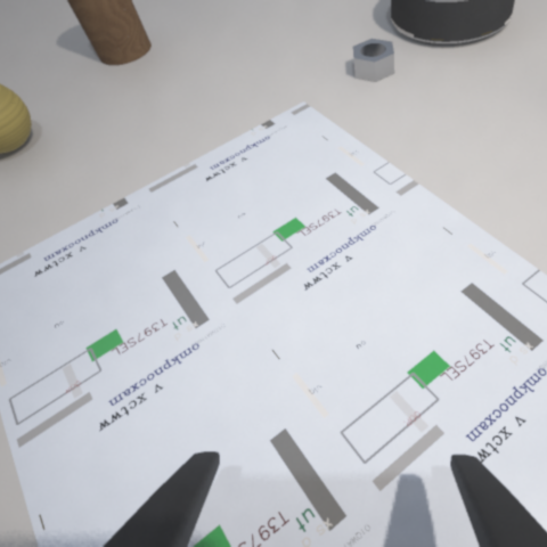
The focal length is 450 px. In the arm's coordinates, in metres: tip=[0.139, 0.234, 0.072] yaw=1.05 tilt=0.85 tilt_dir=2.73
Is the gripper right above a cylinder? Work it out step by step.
Cylinder: pixel (112, 30)
Spot straight below the gripper: (346, 485)
Offset right in the picture ≈ -0.165 m
Offset up in the picture ≈ 0.297 m
Picture right, in the arm's axes = (cos(yaw), sin(yaw)) = (cos(1.05), sin(1.05)) = (0.498, 0.867)
Picture up, in the arm's axes = (-sin(yaw), cos(yaw)) = (-0.867, 0.498)
Move = offset right · picture right + offset up · picture up = -0.165 · (0.498, 0.867) + 0.297 · (-0.867, 0.498) = (-0.340, 0.005) m
New position = tip + move = (0.139, 0.234) + (-0.340, 0.005) = (-0.201, 0.239) m
Distance to move = √((-0.340)² + 0.005²) = 0.340 m
Lined up (within 0.02 m)? 0.340 ≥ 0.02, so no
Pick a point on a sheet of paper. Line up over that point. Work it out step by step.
Sheet of paper: pixel (324, 365)
Spot straight below the gripper: (346, 485)
Offset right in the picture ≈ -0.008 m
Offset up in the picture ≈ 0.045 m
Picture right, in the arm's axes = (cos(yaw), sin(yaw)) = (cos(1.05), sin(1.05)) = (0.498, 0.867)
Picture up, in the arm's axes = (-sin(yaw), cos(yaw)) = (-0.867, 0.498)
Move = offset right · picture right + offset up · picture up = -0.008 · (0.498, 0.867) + 0.045 · (-0.867, 0.498) = (-0.043, 0.015) m
New position = tip + move = (0.139, 0.234) + (-0.043, 0.015) = (0.096, 0.249) m
Distance to move = √((-0.043)² + 0.015²) = 0.046 m
Lined up before moving (within 0.02 m)? 0.046 ≥ 0.02, so no
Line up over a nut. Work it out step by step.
Nut: pixel (374, 65)
Spot straight below the gripper: (346, 485)
Offset right in the picture ≈ 0.019 m
Offset up in the picture ≈ 0.240 m
Picture right, in the arm's axes = (cos(yaw), sin(yaw)) = (cos(1.05), sin(1.05)) = (0.498, 0.867)
Picture up, in the arm's axes = (-sin(yaw), cos(yaw)) = (-0.867, 0.498)
Move = offset right · picture right + offset up · picture up = 0.019 · (0.498, 0.867) + 0.240 · (-0.867, 0.498) = (-0.199, 0.136) m
New position = tip + move = (0.139, 0.234) + (-0.199, 0.136) = (-0.060, 0.370) m
Distance to move = √((-0.199)² + 0.136²) = 0.241 m
Lined up before moving (within 0.02 m)? 0.241 ≥ 0.02, so no
